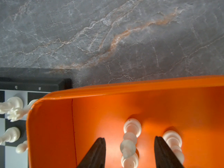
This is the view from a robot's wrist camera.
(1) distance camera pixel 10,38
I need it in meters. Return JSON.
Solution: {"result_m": 0.176}
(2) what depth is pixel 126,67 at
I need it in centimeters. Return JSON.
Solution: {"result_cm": 13.3}
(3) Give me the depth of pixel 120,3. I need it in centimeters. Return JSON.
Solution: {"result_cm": 12.9}
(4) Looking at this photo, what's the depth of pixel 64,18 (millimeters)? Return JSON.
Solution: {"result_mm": 151}
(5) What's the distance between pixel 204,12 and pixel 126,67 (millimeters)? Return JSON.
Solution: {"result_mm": 98}
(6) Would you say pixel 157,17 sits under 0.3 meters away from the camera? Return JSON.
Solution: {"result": true}
